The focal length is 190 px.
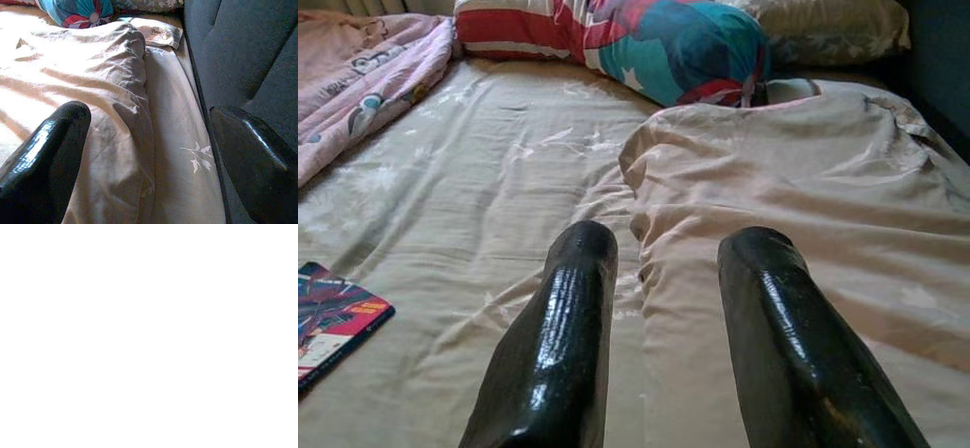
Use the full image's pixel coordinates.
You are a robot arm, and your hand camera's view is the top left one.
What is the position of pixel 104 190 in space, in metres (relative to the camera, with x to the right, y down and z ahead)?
(-0.056, 0.102, 0.234)

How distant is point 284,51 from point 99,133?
257 mm

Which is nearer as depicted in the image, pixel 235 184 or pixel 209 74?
pixel 235 184

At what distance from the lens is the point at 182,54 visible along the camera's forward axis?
2.229 feet

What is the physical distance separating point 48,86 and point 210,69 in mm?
355

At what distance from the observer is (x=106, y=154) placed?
0.879ft

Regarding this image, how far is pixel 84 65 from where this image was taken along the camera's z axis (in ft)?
1.410

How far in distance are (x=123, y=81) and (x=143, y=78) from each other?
107mm

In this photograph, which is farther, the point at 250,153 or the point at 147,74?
the point at 147,74

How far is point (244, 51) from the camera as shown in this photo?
11.03 inches

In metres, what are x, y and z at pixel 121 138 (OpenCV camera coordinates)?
(-0.043, 0.046, 0.295)

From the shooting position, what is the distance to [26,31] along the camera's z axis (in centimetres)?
57.5

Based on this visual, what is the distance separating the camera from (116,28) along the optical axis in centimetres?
54.0

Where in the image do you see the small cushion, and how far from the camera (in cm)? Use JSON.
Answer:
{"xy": [156, 31], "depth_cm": 70.6}

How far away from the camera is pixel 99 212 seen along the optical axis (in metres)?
0.218

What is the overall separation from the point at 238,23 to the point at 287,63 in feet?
0.465

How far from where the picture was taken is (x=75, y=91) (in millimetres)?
349

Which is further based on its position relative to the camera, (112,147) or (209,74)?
(209,74)
